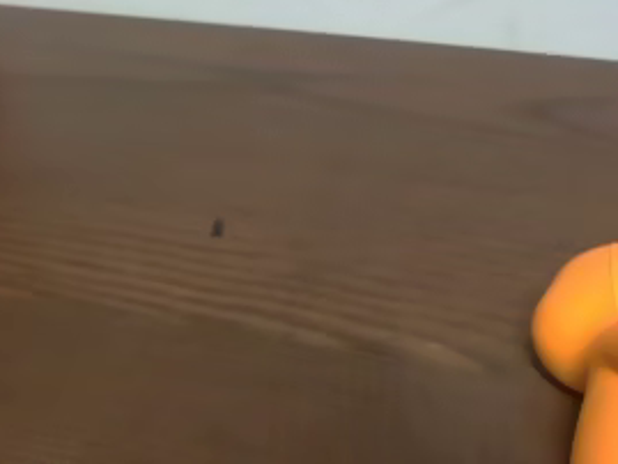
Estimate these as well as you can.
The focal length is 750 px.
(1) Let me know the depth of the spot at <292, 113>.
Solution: 20.6 inches
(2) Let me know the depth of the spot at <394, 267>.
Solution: 14.9 inches
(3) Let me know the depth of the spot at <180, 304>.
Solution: 14.5 inches
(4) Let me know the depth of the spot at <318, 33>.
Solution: 25.1 inches
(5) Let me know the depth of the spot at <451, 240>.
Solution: 15.5 inches
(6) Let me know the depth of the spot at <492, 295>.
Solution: 14.0 inches
